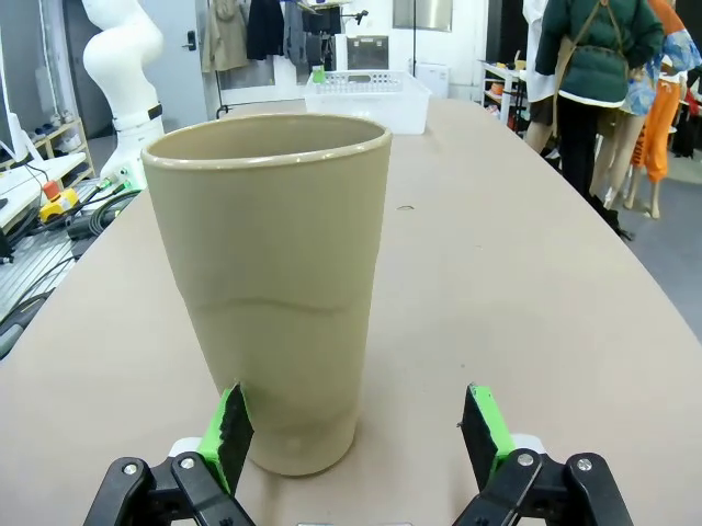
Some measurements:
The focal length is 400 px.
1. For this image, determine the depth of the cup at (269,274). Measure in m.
0.104 m.
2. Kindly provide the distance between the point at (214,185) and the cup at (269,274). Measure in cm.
2.8 cm.
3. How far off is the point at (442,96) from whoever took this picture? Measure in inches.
139.3 in.
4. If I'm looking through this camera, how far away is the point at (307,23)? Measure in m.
0.700 m.
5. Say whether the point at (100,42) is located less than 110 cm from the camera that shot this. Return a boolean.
True
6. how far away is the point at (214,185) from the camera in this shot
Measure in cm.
8.7 cm.
